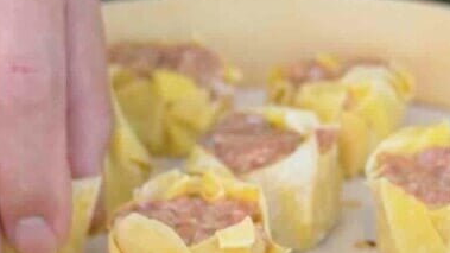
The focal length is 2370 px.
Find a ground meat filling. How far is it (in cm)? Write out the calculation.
Pixel: (194, 214)
Endpoints: (119, 213), (254, 216)
Span in the image = √((254 - 119)² + (216 - 213)²) = 135 px
True span ≈ 4.0 cm
Depth = focal length × true span / span in the image = 2370 × 4.0 / 135 = 70.2 cm
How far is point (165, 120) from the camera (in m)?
0.803
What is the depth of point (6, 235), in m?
0.683
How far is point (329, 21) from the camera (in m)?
0.864
